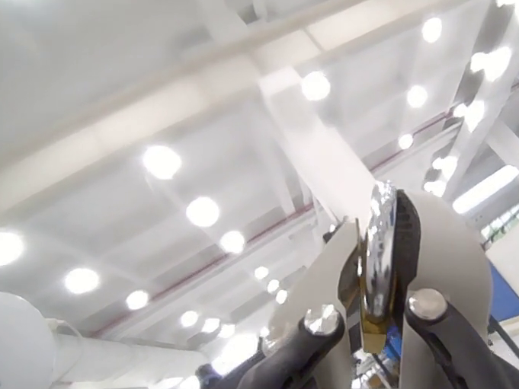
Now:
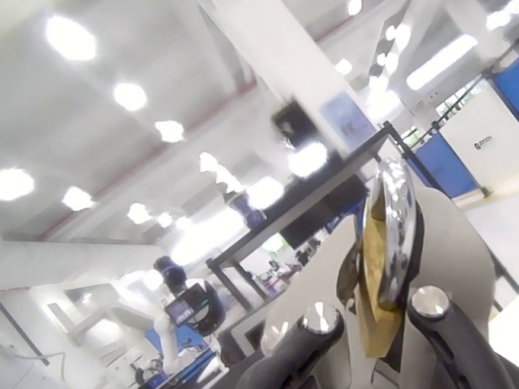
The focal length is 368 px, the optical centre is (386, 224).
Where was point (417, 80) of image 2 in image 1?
[462, 204]
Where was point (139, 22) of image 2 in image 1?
[222, 152]
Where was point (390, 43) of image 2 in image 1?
[437, 172]
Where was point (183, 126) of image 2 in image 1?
[244, 238]
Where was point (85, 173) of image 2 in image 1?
[149, 278]
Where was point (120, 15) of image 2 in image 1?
[208, 146]
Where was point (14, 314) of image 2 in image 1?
out of view
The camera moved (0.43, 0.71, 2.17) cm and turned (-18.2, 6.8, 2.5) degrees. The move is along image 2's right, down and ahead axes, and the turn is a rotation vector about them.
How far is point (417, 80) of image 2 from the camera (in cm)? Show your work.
Match in image 1: (462, 204)
Lens distortion: small
With the camera's turn undone = (462, 204) rotated by (18.2, -6.8, -2.5) degrees = (417, 79)
Shift in y = 79 - 80 = -1 px, too small to triangulate
Estimated depth ≈ 580.9 cm
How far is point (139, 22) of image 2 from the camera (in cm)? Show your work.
Match in image 1: (222, 152)
Lens distortion: too large to triangulate
Estimated depth ≈ 299.6 cm
